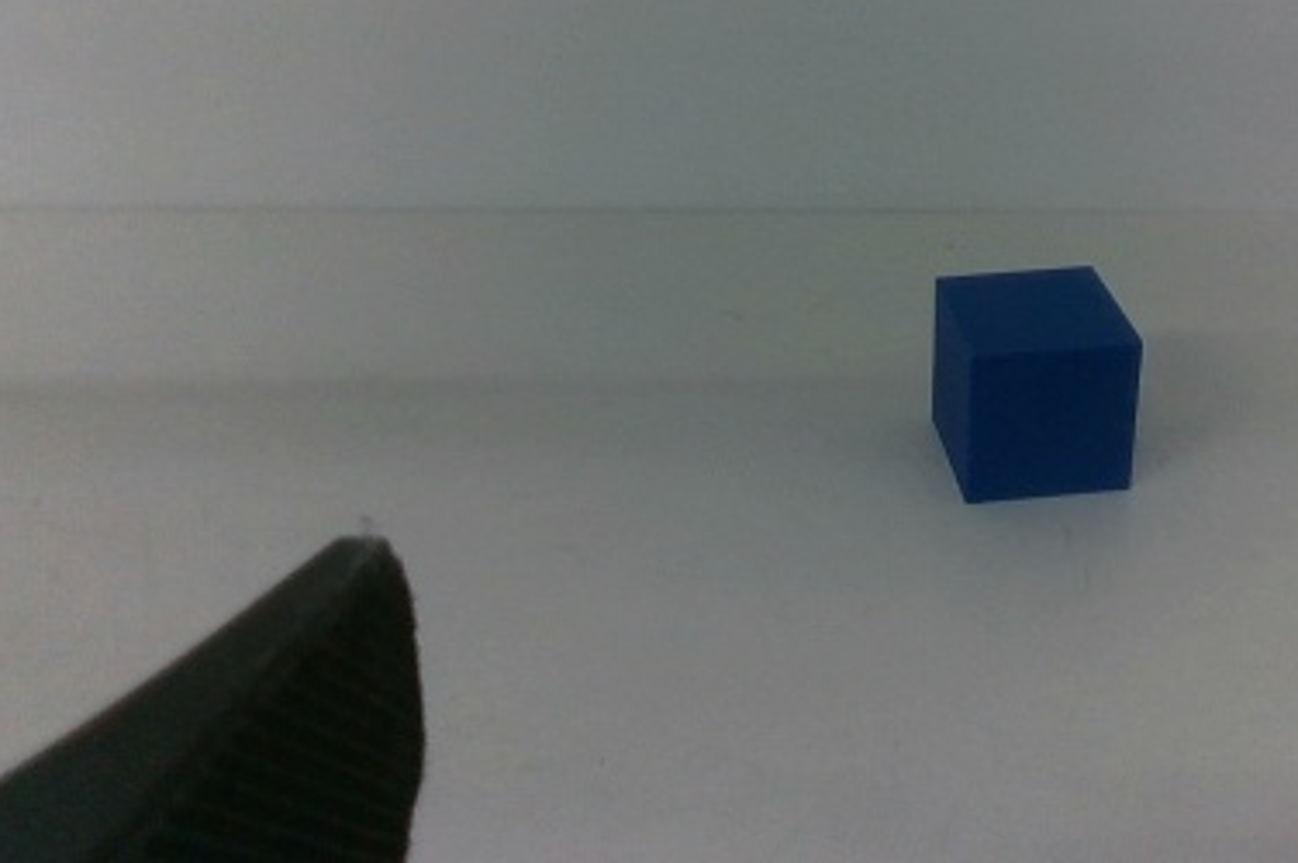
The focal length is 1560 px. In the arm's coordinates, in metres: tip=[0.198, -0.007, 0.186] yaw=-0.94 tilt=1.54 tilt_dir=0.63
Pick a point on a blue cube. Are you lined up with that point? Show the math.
Blue cube: at (1037, 343)
Where the gripper would land if it went straight down: below the picture
Error right in the picture ~ 0.056 m
Error up in the picture ~ 0.300 m
Picture right, in the arm's axes = (cos(yaw), sin(yaw)) = (cos(-0.94), sin(-0.94)) = (0.590, -0.808)
Picture up, in the arm's axes = (-sin(yaw), cos(yaw)) = (0.808, 0.590)
Move = error right * picture right + error up * picture up = 0.056 * (0.590, -0.808) + 0.300 * (0.808, 0.590) = (0.275, 0.132) m
New position = tip + move = (0.198, -0.007) + (0.275, 0.132) = (0.473, 0.125) m
Distance to move = sqrt(0.275**2 + 0.132**2) = 0.305 m
Lined up (within 0.02 m)? 0.305 >= 0.02, so no
